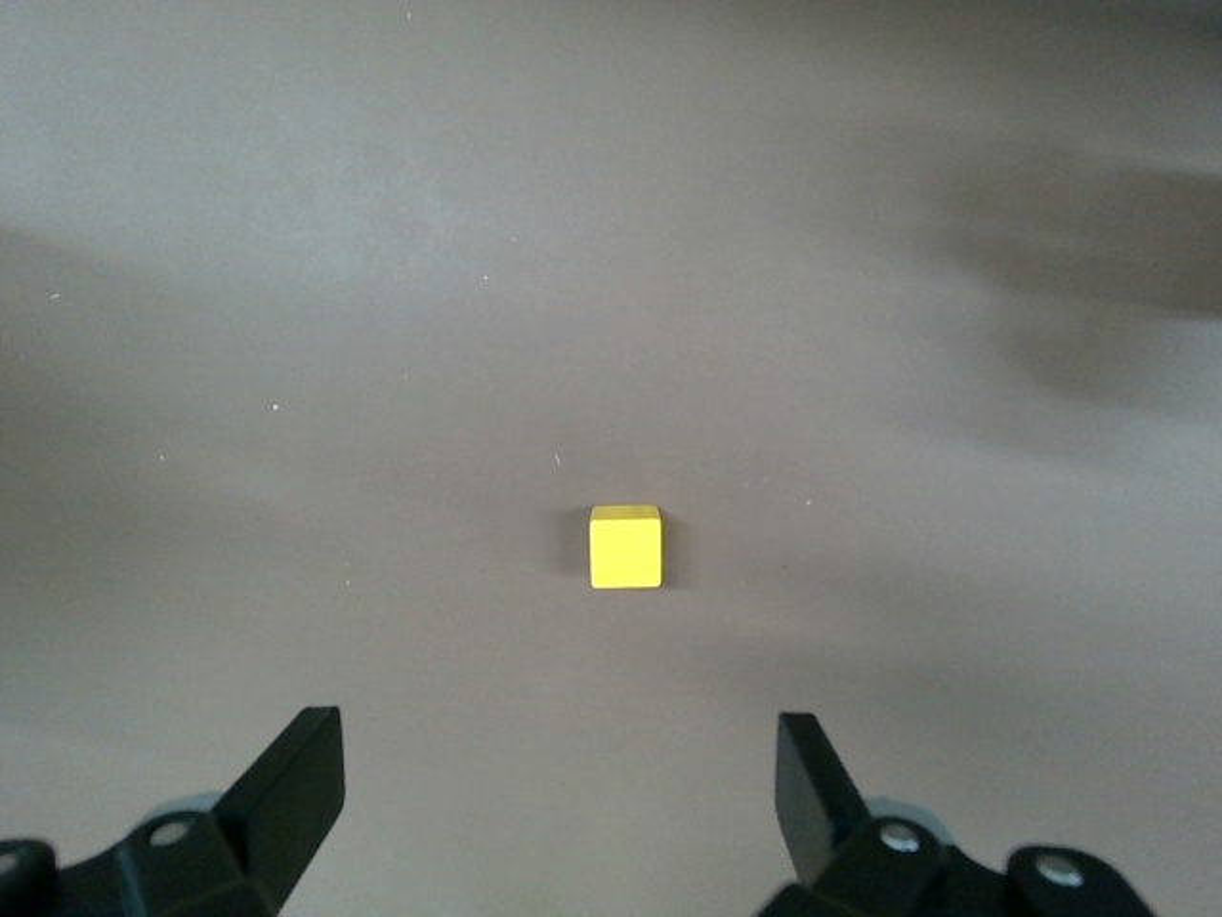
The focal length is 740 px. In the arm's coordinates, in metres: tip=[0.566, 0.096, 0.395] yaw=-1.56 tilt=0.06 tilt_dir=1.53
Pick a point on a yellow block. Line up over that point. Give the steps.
Yellow block: at (625, 533)
Going straight down, the gripper lands at: (629, 481)
Offset right in the image ≈ -0.001 m
Offset up in the image ≈ -0.031 m
Image right, in the arm's axes = (cos(yaw), sin(yaw)) = (cos(-1.56), sin(-1.56)) = (0.011, -1.000)
Image up, in the arm's axes = (-sin(yaw), cos(yaw)) = (1.000, 0.011)
Move = offset right × image right + offset up × image up = -0.001 × (0.011, -1.000) + (-0.031) × (1.000, 0.011) = (-0.031, 0.001) m
New position = tip + move = (0.566, 0.096) + (-0.031, 0.001) = (0.535, 0.097) m
Distance to move = √((-0.031)² + 0.001²) = 0.031 m
Lined up before moving (within 0.02 m)? 0.031 ≥ 0.02, so no
